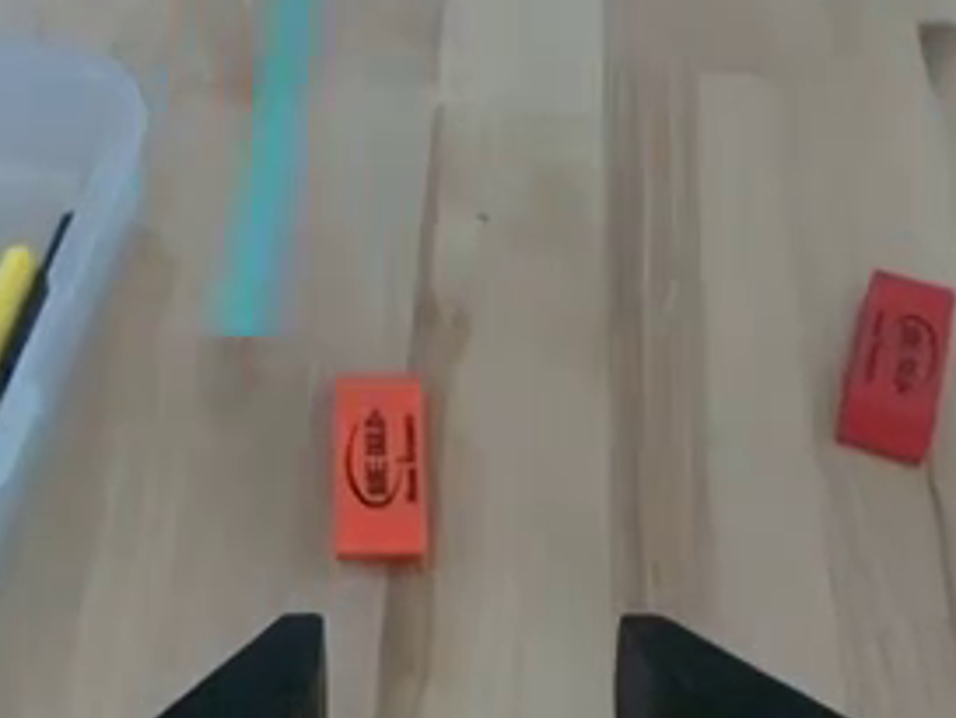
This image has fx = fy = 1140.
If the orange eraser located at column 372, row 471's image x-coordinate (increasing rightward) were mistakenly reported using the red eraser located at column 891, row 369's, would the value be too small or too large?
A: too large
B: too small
A: too large
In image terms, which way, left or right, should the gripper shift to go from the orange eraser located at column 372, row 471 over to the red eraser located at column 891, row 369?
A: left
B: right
B: right
